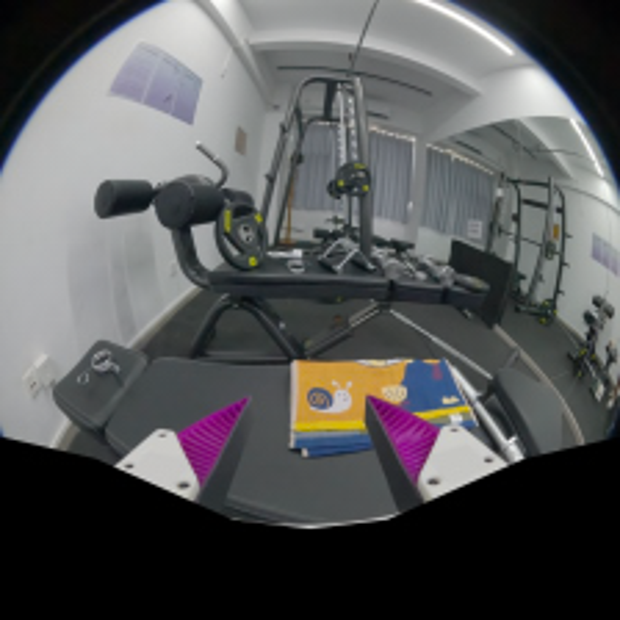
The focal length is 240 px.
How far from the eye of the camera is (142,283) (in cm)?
122.5

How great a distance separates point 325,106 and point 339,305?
2497mm

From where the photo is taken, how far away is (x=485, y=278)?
2.126 metres

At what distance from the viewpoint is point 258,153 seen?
3203mm

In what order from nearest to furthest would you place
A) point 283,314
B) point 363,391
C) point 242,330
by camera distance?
point 363,391, point 242,330, point 283,314

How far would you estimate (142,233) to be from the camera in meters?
1.134

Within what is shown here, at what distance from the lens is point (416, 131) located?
3215 mm

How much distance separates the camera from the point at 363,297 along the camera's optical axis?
0.860 m

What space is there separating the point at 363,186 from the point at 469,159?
4.117 m

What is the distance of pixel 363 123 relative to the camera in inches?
66.84

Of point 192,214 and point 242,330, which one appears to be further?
point 242,330

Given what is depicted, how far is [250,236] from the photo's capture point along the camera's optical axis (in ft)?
2.813

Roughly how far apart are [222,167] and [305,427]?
914 mm

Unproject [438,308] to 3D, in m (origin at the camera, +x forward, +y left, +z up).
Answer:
(2.352, -1.382, 0.004)

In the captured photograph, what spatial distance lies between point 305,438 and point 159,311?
1.556m

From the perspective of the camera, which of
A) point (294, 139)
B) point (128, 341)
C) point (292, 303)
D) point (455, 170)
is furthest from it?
point (455, 170)

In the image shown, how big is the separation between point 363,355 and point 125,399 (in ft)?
4.410

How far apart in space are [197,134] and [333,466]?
2160 millimetres

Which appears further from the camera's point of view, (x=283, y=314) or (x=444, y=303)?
(x=283, y=314)

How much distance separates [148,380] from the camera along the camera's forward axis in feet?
1.269

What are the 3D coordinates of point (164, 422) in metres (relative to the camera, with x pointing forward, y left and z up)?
(0.310, 0.237, -0.185)

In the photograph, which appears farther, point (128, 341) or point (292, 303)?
point (292, 303)

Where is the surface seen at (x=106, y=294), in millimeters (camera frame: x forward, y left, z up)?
(893, 1033, 72)
